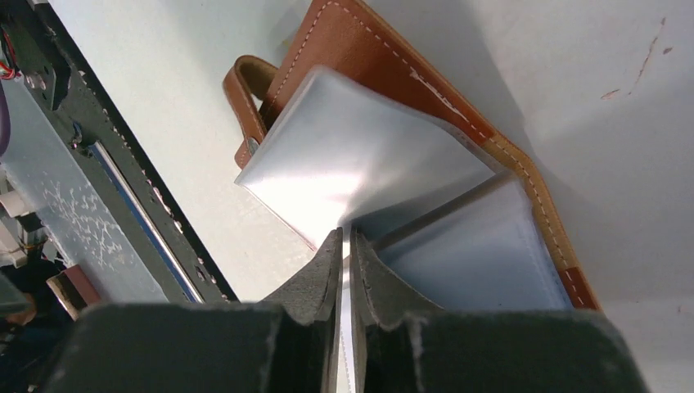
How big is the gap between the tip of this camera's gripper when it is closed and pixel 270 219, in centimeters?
5.6

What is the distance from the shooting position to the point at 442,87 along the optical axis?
0.302ft

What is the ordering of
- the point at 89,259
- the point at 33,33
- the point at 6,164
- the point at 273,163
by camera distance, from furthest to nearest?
the point at 6,164
the point at 89,259
the point at 33,33
the point at 273,163

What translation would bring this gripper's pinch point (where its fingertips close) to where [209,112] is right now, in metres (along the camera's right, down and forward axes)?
(-0.069, -0.059, 0.029)

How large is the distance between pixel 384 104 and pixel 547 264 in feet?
0.211

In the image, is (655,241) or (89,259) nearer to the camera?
(655,241)

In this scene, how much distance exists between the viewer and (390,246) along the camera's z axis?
5.28 inches

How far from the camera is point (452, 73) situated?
0.327 feet

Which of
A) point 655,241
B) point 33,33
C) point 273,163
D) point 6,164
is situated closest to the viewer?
point 655,241

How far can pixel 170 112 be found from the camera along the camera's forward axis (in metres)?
0.201

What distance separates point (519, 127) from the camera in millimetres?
96

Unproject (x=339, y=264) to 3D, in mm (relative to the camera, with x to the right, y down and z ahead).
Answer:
(-3, 20, 106)

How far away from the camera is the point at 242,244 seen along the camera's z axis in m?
0.219

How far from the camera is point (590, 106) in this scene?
0.277ft

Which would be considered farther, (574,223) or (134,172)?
(134,172)

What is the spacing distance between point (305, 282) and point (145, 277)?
346 mm

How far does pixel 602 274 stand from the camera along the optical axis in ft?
0.328

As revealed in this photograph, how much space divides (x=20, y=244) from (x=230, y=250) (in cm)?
77.5

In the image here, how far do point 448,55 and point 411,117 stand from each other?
0.83 inches

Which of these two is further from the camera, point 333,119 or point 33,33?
point 33,33

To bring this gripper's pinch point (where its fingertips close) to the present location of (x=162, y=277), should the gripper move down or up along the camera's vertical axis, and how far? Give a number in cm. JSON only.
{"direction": "down", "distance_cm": 5.8}

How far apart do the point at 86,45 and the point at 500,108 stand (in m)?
0.258

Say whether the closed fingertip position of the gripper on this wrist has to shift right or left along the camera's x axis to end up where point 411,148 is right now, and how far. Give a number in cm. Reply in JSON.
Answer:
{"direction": "right", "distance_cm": 2.0}

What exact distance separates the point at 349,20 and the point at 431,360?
0.084 m

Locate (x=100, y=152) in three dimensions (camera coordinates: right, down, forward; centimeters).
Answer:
(-20.5, -3.6, 28.7)

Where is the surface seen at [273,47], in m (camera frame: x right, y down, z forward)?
(-0.029, -0.057, 0.134)

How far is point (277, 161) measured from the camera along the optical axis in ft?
0.401
